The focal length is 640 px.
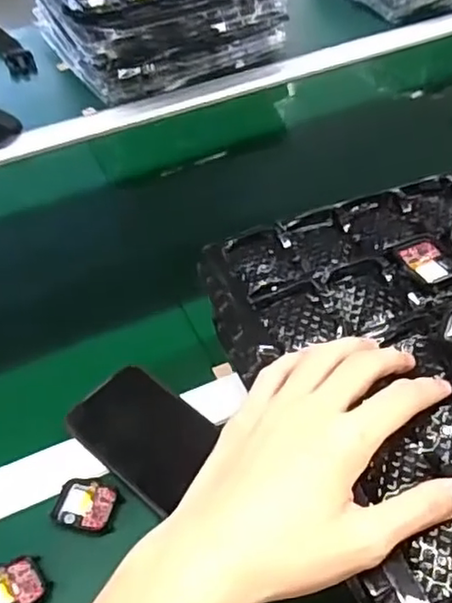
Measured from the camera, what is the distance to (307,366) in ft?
1.138

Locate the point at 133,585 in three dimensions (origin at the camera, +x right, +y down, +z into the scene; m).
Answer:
(-0.042, 0.129, 0.285)

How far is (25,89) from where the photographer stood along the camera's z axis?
0.919m

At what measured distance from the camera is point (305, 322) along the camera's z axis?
0.414 m

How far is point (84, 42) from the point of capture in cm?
79.3

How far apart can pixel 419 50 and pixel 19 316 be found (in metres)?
0.864

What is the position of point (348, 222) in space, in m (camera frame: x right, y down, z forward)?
(0.091, -0.058, 0.477)

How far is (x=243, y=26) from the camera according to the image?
845mm

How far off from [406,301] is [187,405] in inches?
7.73

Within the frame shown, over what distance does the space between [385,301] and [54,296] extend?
94.6cm

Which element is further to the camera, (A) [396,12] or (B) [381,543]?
(A) [396,12]

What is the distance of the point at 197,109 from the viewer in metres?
0.922

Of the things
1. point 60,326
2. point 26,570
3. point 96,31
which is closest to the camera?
point 26,570

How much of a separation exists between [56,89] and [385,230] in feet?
2.021

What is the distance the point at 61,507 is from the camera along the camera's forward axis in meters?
0.467

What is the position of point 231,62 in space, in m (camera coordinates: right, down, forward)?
(0.009, -0.311, 0.872)

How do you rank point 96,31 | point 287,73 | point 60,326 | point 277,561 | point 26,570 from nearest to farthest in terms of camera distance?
point 277,561
point 26,570
point 96,31
point 287,73
point 60,326

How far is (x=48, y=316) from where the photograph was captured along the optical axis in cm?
129.2

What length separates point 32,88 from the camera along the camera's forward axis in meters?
0.923

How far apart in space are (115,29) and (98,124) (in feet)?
0.366

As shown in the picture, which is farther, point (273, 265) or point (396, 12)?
point (396, 12)

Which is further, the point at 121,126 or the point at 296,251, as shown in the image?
the point at 121,126

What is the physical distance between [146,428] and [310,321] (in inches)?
6.68
